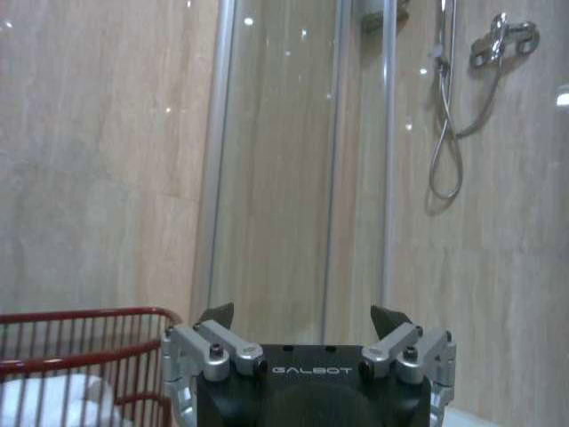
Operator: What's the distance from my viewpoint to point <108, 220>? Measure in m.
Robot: 0.624m
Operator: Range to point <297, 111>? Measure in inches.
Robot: 25.5in
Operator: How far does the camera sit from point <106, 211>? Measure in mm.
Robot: 620mm
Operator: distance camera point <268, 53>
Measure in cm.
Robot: 72.9cm
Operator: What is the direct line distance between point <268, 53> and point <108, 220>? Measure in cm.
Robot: 47.5cm
